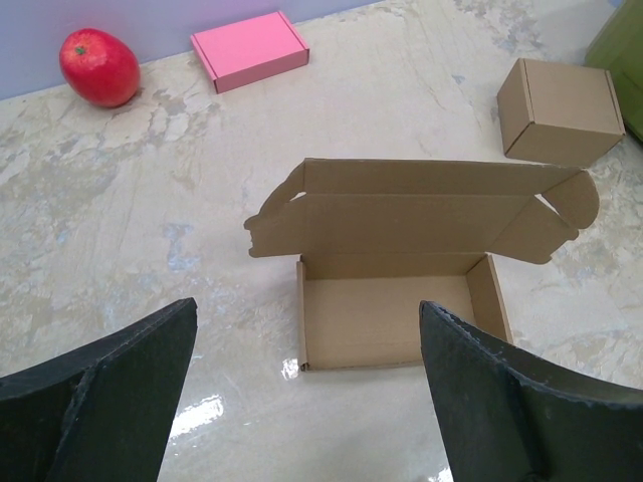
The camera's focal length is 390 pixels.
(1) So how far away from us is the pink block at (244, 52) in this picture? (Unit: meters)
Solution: Depth: 0.485 meters.
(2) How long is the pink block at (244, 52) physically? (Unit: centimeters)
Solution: I'd guess 12.8 centimeters.
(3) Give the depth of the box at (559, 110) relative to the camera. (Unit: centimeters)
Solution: I'd say 43.8 centimeters.
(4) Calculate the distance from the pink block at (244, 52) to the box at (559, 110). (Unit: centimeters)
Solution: Best guess: 37.8 centimeters.
